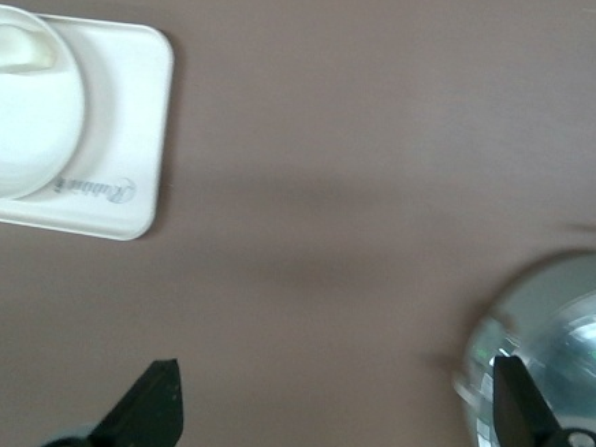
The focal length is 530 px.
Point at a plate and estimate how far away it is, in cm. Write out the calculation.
Location: (6, 127)
Endpoints: (8, 7), (8, 197)
Span in pixels = 197 - 7 = 190 px
Physical span ~ 20.1 cm
Distance = focal length * physical span / span in pixels = 530 * 20.1 / 190 = 56.1 cm
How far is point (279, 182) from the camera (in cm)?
53.5
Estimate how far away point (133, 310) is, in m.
0.553
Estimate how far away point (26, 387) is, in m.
0.566
